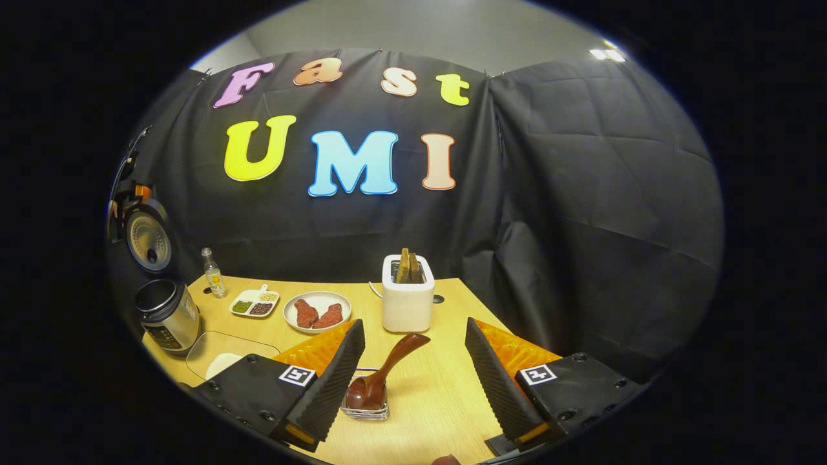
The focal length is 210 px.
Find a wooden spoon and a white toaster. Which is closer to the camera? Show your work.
Wooden spoon: pixel (403, 348), depth: about 23.0 cm
White toaster: pixel (407, 301), depth: about 44.4 cm
Depths: 23.0 < 44.4
Answer: wooden spoon
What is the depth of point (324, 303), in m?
0.569
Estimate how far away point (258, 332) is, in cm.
37.5
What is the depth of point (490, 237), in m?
0.934
